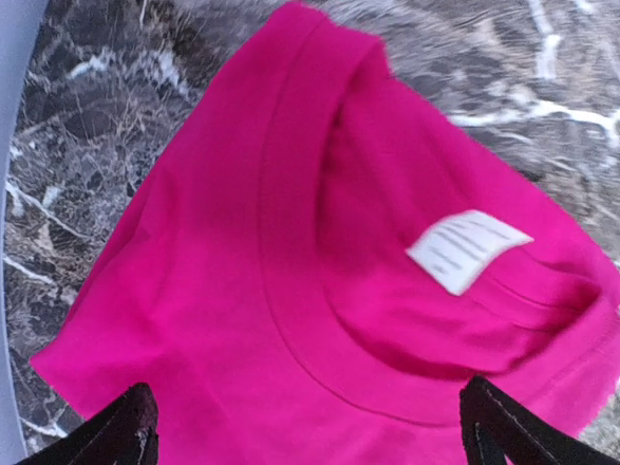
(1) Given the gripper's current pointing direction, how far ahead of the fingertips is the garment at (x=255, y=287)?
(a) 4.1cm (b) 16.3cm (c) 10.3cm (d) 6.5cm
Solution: a
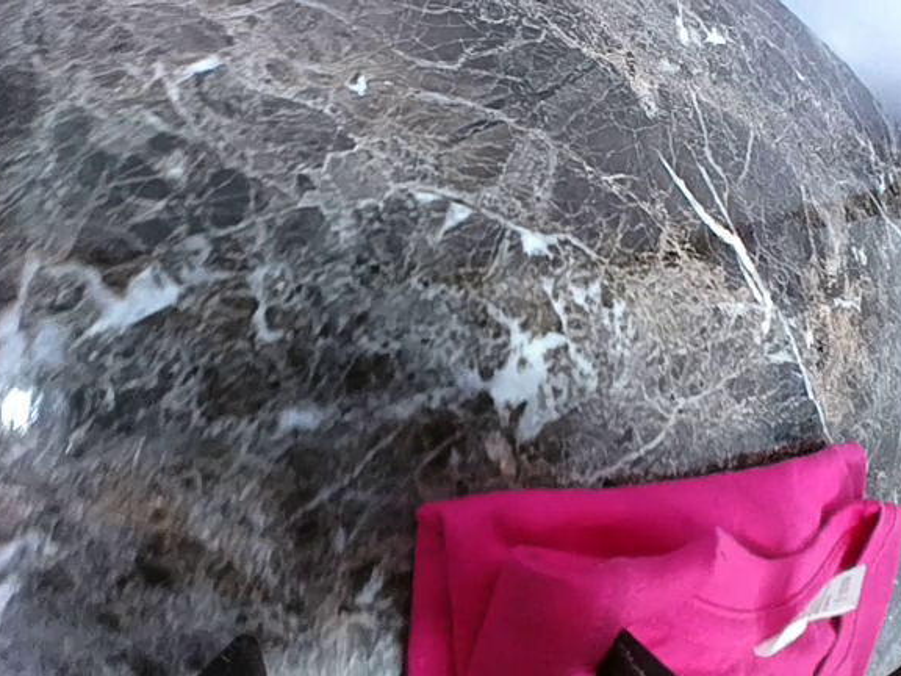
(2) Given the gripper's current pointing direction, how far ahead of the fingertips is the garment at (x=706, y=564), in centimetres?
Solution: 2.0cm
